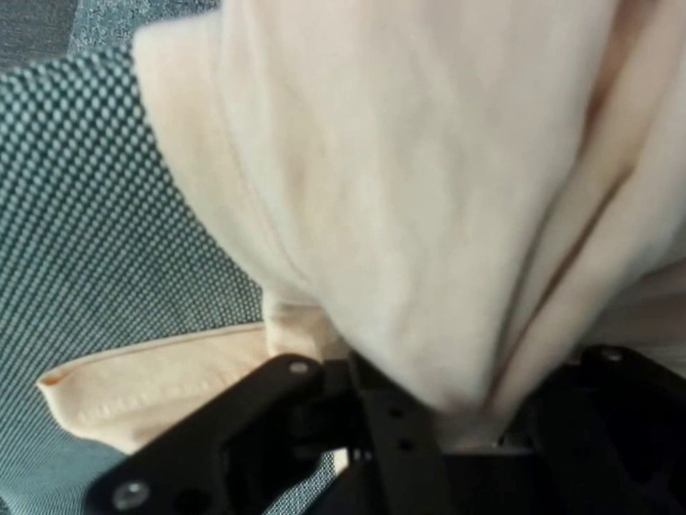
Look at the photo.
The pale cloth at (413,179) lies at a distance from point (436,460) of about 50 mm.
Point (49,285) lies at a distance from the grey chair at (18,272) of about 8 mm.
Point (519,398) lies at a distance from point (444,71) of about 64 mm.
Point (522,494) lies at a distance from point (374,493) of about 26 mm.
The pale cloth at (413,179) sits 102 mm from the camera.
